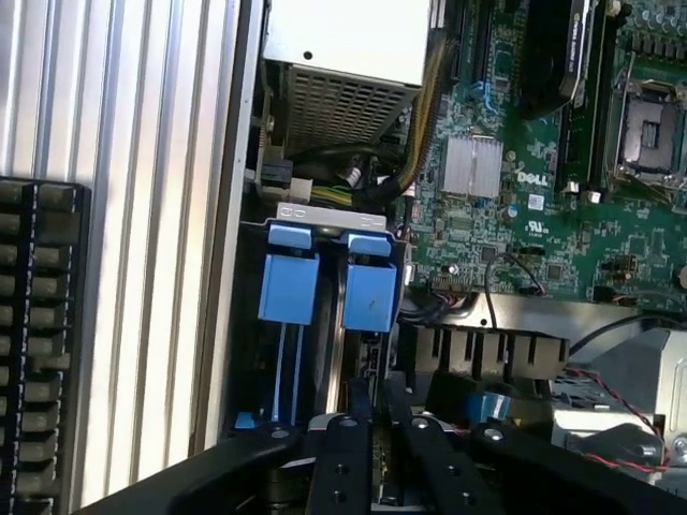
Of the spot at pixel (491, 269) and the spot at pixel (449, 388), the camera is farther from the spot at pixel (491, 269).
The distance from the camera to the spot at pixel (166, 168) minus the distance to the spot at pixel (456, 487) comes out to 23cm.
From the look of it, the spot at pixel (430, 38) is 24cm from the camera.
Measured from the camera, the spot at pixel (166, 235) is 31cm away.
